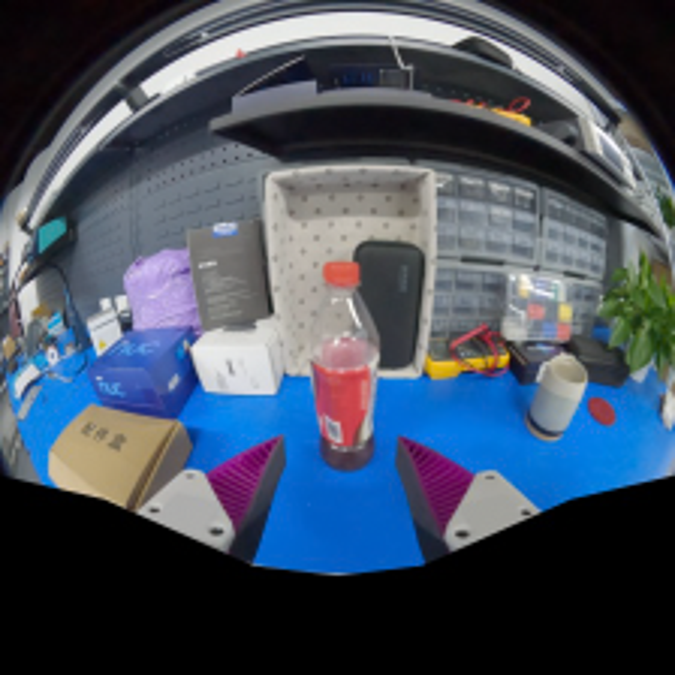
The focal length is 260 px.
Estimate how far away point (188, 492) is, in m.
0.07
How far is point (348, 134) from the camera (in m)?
0.40
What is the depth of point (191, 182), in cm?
55.7
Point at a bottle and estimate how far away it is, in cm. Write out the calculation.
Location: (345, 348)
Edge pixels: (311, 366), (378, 366)
Size in the image = 378 - 311 = 67 px
True size ≈ 6.1 cm
Distance = focal length * true size / size in the image = 260 * 6.1 / 67 = 23.7 cm
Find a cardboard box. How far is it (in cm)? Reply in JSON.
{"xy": [143, 456], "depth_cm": 22.5}
